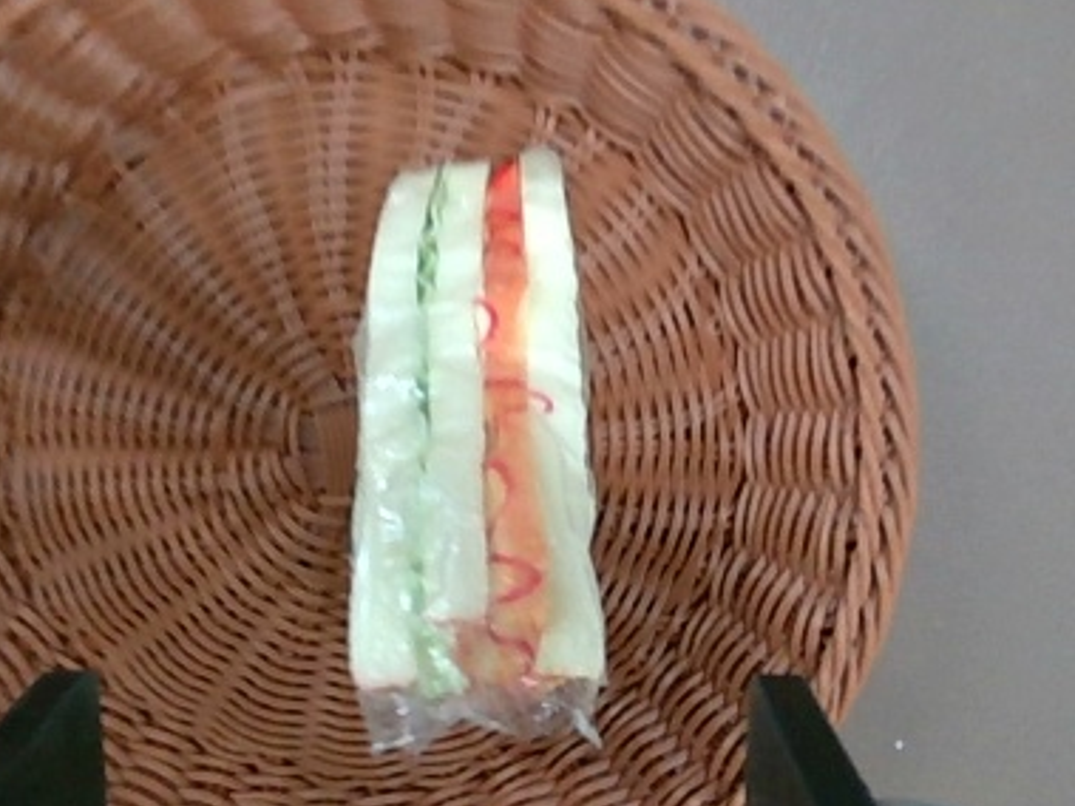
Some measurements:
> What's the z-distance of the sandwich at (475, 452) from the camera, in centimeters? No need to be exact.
25 centimeters
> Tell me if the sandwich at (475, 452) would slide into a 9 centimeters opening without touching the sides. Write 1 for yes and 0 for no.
1
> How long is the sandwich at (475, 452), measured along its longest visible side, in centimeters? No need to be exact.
14 centimeters
